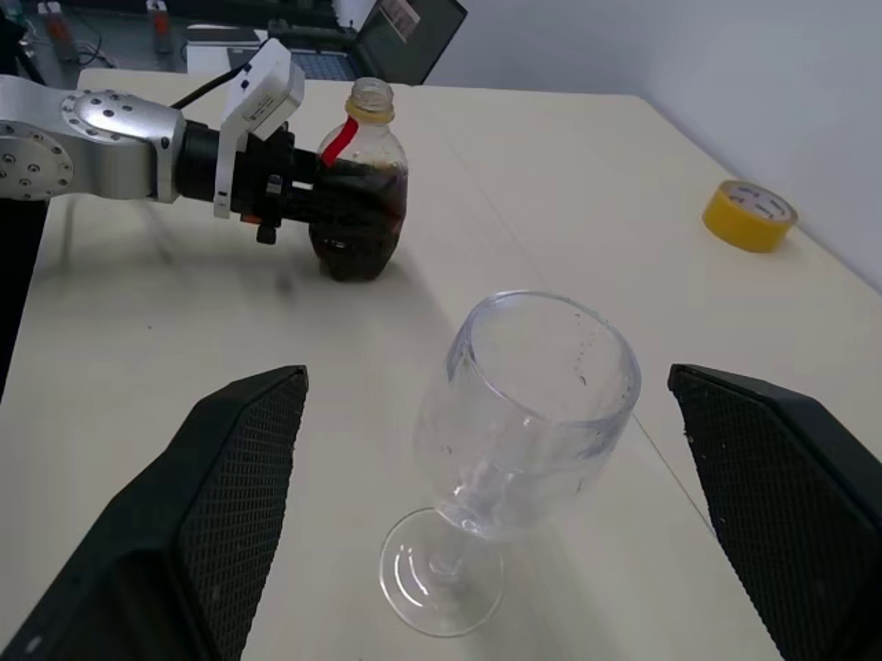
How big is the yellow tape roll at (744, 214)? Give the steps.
True span ≈ 8.5 cm
Endpoints: (712, 196), (783, 236)
Apparent span = √((783 − 712)² + (236 − 196)²) = 81 px
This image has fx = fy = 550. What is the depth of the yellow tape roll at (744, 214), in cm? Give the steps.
Depth = focal length × true span / apparent span = 550 × 8.5 / 81 = 57.7 cm
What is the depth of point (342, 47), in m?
1.20
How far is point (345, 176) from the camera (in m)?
0.36
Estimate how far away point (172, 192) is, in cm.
35.0
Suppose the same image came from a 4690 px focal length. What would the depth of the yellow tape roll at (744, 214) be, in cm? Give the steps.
Depth = focal length × true span / apparent span = 4690 × 8.5 / 81 = 492.2 cm
